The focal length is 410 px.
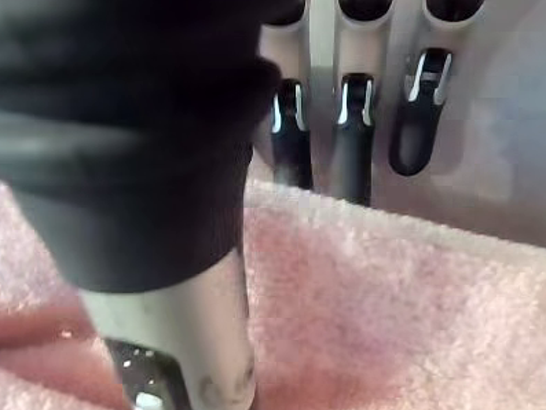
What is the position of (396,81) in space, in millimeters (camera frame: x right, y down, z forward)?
(32, -33, 108)

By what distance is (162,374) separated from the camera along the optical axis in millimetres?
67

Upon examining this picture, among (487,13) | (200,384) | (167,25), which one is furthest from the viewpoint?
(487,13)

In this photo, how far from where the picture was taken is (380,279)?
9.9 centimetres

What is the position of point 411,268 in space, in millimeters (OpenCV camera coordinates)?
(33, 15, 98)

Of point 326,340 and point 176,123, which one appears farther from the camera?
point 326,340

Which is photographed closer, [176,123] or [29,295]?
[176,123]

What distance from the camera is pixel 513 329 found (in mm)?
99

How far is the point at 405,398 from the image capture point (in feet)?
0.363

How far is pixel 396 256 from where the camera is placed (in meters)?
0.097

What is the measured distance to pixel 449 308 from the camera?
0.328 ft

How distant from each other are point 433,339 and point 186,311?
0.228 ft

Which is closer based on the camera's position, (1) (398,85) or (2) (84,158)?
(2) (84,158)

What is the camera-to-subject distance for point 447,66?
9.6 centimetres

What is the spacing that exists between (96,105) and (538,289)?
0.331ft

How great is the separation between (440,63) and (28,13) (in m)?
0.085

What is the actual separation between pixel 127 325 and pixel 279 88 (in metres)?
0.068

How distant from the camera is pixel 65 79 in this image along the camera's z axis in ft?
0.148

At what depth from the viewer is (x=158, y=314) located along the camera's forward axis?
6.2 centimetres

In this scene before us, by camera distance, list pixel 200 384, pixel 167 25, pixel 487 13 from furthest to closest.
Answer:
pixel 487 13
pixel 200 384
pixel 167 25

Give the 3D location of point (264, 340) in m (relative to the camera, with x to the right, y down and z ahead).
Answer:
(-0.002, 0.035, 0.108)
